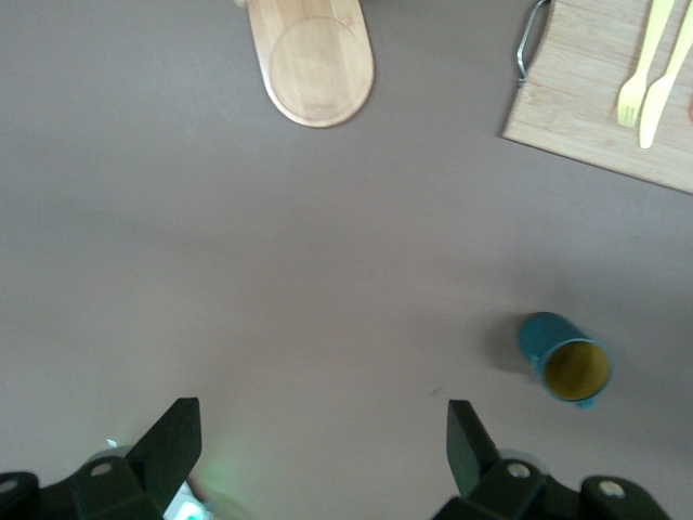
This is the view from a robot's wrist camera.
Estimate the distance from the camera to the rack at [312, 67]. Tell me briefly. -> The rack at [312, 67] sits about 0.516 m away.
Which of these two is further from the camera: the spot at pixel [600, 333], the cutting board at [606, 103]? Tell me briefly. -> The spot at pixel [600, 333] is deeper.
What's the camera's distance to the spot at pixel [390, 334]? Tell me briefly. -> Looks like 0.594 m.
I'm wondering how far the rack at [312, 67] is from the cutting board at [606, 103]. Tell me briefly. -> It comes to 0.356 m.
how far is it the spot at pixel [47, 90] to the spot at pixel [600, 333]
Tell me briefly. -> Looks like 0.817 m.
